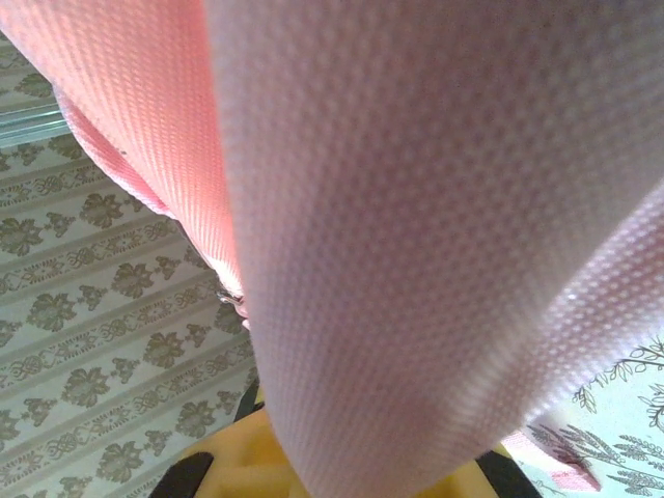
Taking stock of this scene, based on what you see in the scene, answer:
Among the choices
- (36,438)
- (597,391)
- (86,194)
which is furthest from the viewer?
(86,194)

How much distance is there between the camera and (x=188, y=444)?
725 mm

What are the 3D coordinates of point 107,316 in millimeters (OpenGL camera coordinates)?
(-403, -121, -712)

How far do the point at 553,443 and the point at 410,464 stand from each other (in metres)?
0.204

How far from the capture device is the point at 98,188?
744 millimetres

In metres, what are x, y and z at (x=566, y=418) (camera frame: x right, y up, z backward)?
(0.116, -0.085, -0.200)

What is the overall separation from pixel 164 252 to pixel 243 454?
769 millimetres

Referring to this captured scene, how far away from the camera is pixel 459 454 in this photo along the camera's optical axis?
61 mm

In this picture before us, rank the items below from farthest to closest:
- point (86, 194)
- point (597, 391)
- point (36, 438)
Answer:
1. point (86, 194)
2. point (36, 438)
3. point (597, 391)

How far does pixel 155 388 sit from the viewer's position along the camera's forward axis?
2.365 feet

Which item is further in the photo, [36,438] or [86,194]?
[86,194]

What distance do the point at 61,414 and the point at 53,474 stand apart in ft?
0.297

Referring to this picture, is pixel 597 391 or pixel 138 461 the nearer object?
pixel 597 391

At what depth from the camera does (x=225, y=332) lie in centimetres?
78.4

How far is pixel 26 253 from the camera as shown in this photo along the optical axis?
0.682m

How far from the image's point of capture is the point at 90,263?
28.24 inches

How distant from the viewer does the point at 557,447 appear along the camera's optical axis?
0.213m

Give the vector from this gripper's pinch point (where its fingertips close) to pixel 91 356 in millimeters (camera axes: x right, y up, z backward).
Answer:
(-421, -150, -598)

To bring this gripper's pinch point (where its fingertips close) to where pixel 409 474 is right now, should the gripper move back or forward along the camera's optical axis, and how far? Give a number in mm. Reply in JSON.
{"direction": "back", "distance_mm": 36}

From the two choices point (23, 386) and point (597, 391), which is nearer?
point (597, 391)

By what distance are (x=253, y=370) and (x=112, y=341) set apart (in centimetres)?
25.8

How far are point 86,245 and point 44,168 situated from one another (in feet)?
0.513

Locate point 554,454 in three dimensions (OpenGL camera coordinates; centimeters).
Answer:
(11.9, -11.2, -21.7)

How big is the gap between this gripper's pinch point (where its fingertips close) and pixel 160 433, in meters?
0.751

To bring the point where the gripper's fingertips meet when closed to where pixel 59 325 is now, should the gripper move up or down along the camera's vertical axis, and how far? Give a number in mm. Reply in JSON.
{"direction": "down", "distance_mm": 95}

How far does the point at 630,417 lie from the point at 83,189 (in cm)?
83.3

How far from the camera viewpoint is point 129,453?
0.687m
